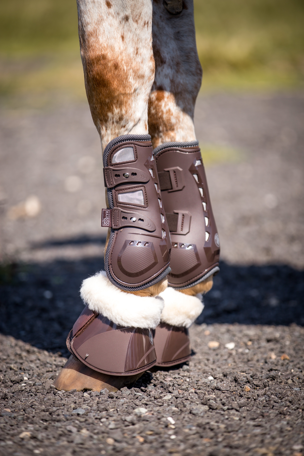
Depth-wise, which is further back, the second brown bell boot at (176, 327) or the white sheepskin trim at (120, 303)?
Of the second brown bell boot at (176, 327) and the white sheepskin trim at (120, 303), the more remote from the camera is the second brown bell boot.
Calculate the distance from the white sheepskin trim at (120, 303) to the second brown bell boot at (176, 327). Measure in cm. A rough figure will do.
The estimated distance from the second brown bell boot at (176, 327) to the white sheepskin trim at (120, 303) is 17 cm.
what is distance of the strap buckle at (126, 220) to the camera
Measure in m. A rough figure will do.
The estimated depth of the strap buckle at (126, 220) from the camera is 0.79 m.
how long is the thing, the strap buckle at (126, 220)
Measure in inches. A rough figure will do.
Physically, the strap buckle at (126, 220) is about 3 in in length.
